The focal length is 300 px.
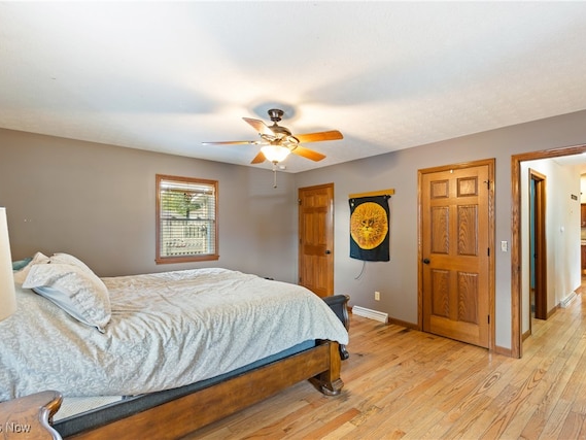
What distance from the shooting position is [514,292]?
3.04m

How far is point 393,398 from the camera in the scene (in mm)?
2346

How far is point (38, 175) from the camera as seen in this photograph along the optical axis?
11.2ft

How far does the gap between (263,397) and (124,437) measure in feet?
2.83

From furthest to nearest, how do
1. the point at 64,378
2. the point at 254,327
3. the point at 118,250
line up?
1. the point at 118,250
2. the point at 254,327
3. the point at 64,378

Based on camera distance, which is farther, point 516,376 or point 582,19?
point 516,376

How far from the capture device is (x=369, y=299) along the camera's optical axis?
4431 mm

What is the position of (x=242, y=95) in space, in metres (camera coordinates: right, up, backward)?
(-0.39, 0.99, -2.36)

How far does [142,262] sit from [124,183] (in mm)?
1052

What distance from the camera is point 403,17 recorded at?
1.47 metres

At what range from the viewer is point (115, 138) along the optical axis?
357 centimetres

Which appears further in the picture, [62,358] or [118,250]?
[118,250]

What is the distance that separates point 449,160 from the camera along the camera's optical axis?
11.6 ft

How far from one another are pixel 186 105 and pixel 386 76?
1651 mm

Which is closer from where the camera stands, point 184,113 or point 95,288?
point 95,288

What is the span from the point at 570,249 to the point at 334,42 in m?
6.00

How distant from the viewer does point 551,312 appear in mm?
4312

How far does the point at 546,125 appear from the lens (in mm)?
2811

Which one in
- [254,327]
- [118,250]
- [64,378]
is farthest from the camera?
[118,250]

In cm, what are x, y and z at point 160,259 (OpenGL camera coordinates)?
(-182, -54, -416)

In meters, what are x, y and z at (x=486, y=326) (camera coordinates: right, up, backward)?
(2.17, -1.18, -3.23)

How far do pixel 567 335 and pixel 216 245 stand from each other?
190 inches

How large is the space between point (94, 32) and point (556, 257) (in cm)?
609
